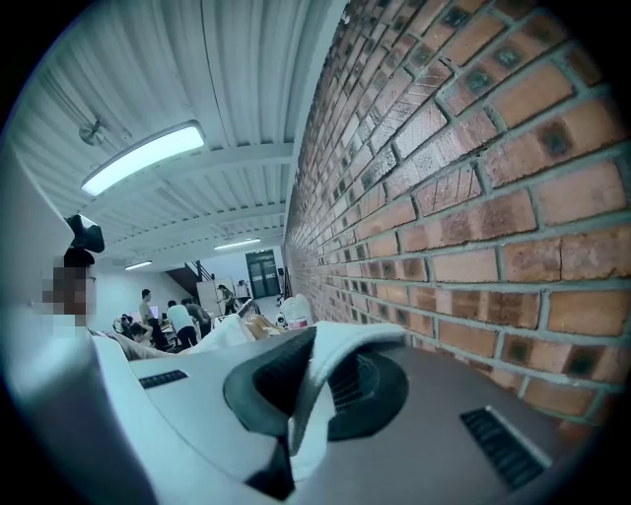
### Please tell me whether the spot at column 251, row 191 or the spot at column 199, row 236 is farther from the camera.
Looks like the spot at column 199, row 236.

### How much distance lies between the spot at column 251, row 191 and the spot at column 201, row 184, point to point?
About 73cm, straight-line.

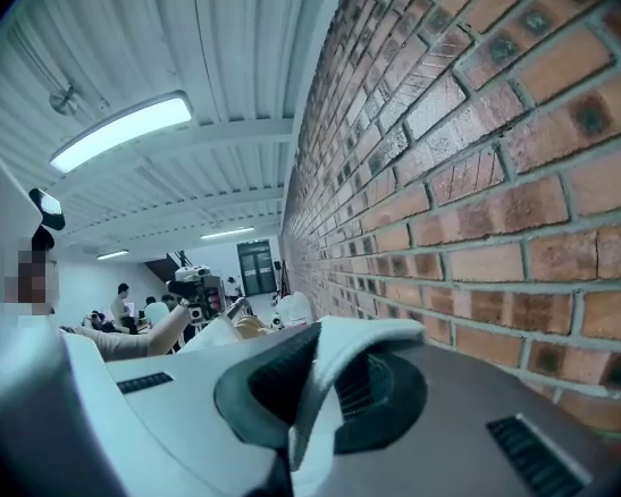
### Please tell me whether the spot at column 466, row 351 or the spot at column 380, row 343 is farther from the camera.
Looks like the spot at column 466, row 351.

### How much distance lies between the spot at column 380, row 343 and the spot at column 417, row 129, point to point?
About 32cm, straight-line.

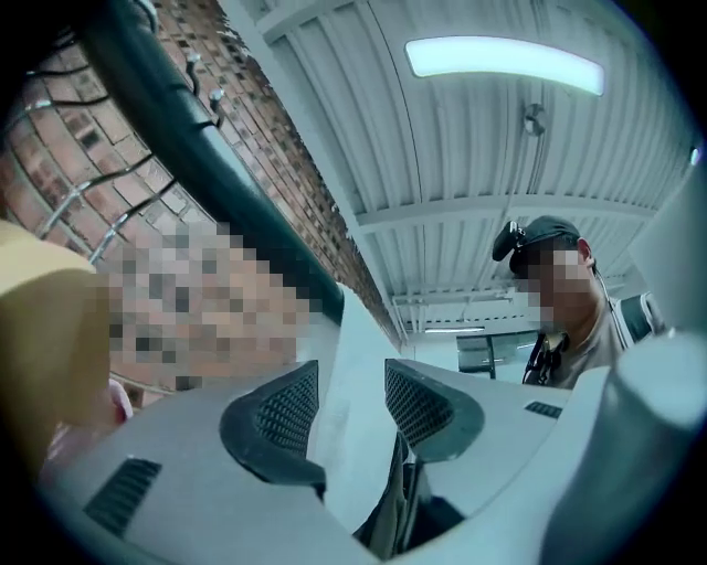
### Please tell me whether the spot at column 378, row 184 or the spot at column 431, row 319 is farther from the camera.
Looks like the spot at column 431, row 319.

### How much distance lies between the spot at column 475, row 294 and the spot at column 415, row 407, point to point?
About 278cm, straight-line.

